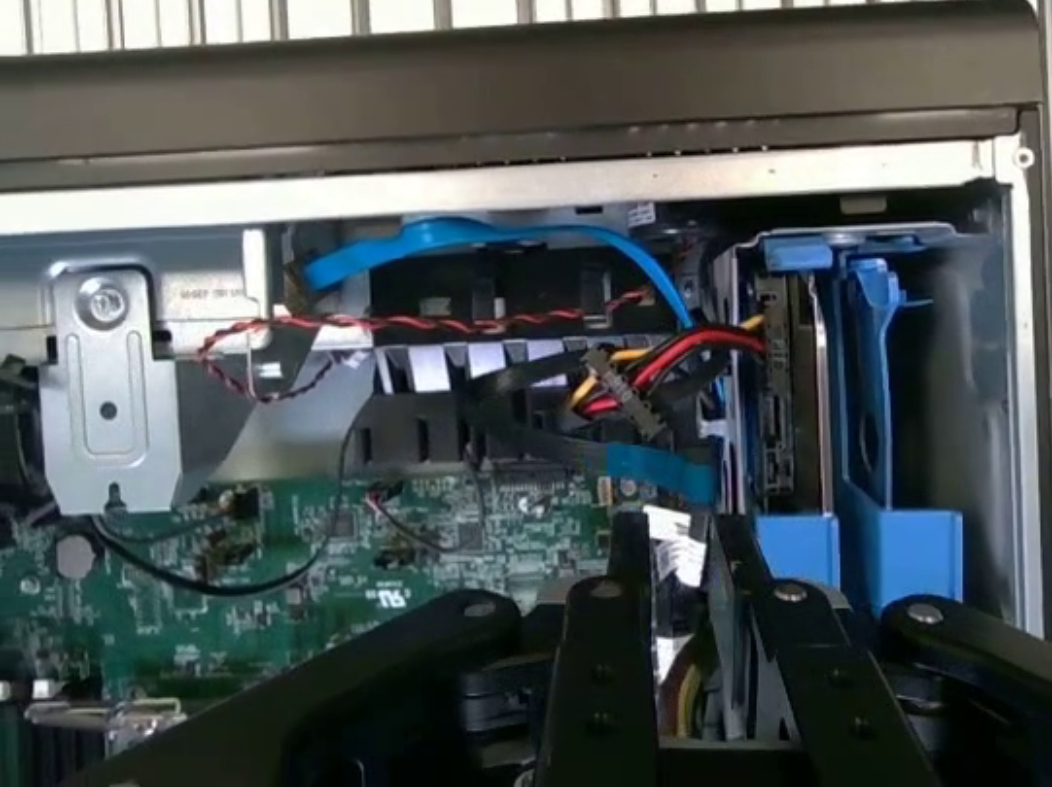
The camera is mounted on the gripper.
Which way should the silver bracket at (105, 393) slide to reach the nearer side edge of the photo, right or left?
A: right
B: left
=> B
After a horizontal flip (left swapped with right), which half of the image would the silver bracket be in, right or left?
A: left
B: right
=> B
